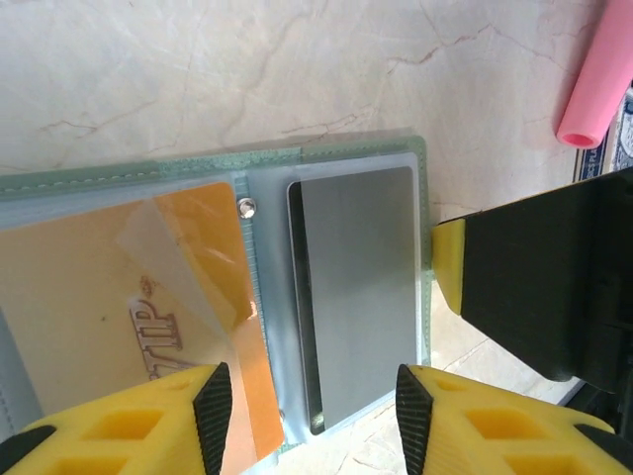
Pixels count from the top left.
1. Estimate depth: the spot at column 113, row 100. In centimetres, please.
9.5 cm
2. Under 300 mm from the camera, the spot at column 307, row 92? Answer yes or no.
yes
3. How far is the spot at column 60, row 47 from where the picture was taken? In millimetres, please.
87 mm
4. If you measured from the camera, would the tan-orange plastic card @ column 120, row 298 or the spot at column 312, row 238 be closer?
the tan-orange plastic card @ column 120, row 298
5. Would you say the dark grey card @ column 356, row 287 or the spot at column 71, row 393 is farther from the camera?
the dark grey card @ column 356, row 287
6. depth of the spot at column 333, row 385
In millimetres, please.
136 mm
